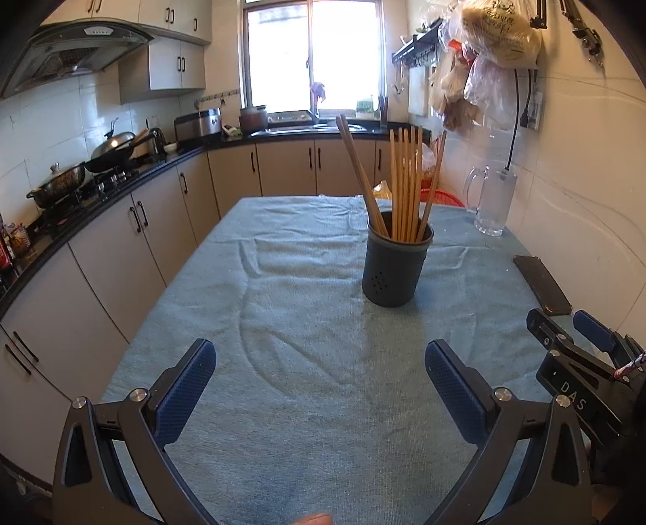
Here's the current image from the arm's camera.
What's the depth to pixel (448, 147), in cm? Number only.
102.5

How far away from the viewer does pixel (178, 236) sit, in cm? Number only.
121.2

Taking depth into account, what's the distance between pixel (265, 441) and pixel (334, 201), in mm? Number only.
533

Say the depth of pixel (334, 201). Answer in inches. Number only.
23.5

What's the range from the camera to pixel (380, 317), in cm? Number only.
30.3

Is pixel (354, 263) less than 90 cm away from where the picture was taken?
yes

